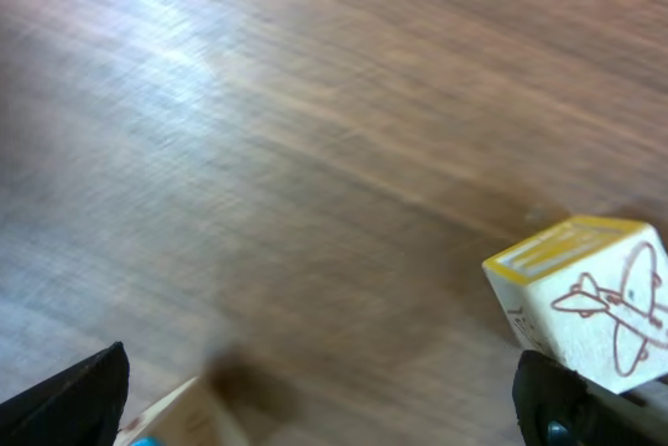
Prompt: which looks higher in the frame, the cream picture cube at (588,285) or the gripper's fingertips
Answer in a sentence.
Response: In the frame, the cream picture cube at (588,285) appears higher than the gripper's fingertips.

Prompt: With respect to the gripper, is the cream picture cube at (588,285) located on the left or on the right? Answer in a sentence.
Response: Measured against the claw, the cream picture cube at (588,285) lies right.

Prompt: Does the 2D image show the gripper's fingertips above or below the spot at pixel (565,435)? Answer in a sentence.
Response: In the 2D image, the gripper's fingertips are above the spot at pixel (565,435).

